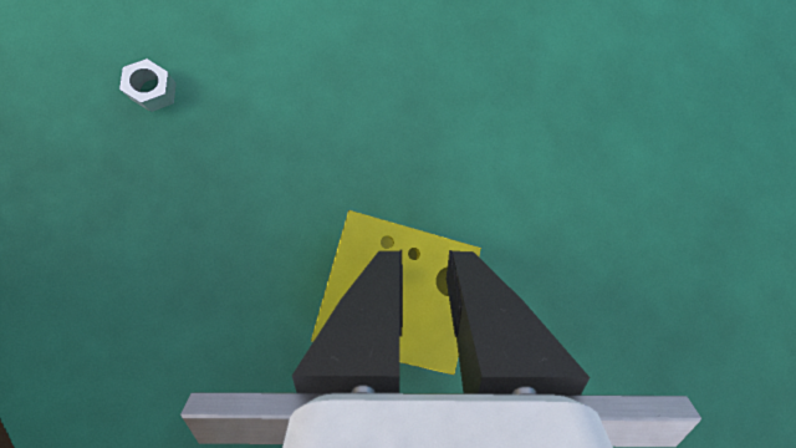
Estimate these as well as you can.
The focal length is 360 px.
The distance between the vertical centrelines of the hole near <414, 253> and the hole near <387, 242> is 1.6 cm.
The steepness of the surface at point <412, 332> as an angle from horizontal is 0 degrees.
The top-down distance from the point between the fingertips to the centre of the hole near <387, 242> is 1.5 cm.
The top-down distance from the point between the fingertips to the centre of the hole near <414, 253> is 1.4 cm.
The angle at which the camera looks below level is 76 degrees.
